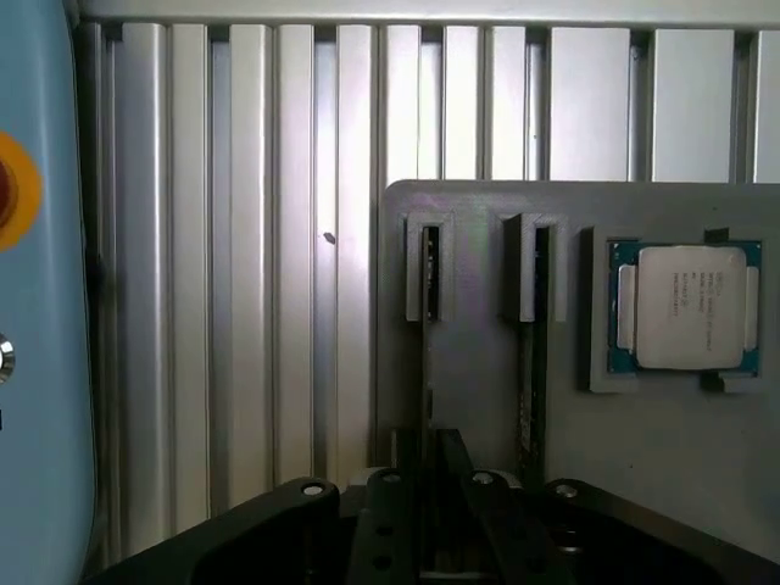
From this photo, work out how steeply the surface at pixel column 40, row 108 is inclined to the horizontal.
~22 degrees.
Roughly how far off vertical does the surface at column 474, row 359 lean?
~89 degrees.
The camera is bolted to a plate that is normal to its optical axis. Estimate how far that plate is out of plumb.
~89 degrees.
